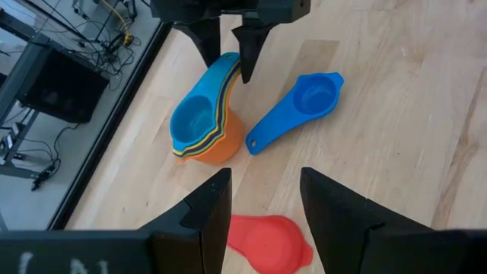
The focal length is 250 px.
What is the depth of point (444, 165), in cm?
21.2
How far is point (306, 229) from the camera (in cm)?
24.8
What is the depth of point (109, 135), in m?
0.461
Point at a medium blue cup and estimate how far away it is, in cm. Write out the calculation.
Pixel: (310, 101)
Edge pixels: (252, 129), (343, 78)
Size in the image = √((343 − 252)² + (129 − 78)²) = 104 px
Physical size ≈ 11.8 cm
Depth = focal length × physical size ÷ size in the image = 250 × 11.8 ÷ 104 = 28.4 cm
